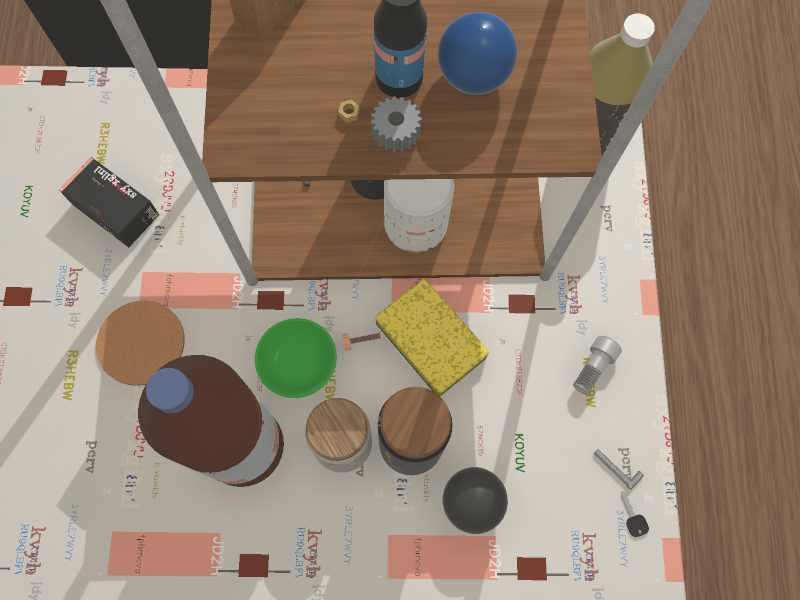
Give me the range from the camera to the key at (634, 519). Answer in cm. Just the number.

83.9

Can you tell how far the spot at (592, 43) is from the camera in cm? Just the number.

194.4

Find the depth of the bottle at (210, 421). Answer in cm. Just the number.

60.4

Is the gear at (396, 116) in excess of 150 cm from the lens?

no

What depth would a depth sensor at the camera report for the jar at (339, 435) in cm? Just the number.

75.7

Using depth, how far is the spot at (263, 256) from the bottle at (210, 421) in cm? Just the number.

34.5

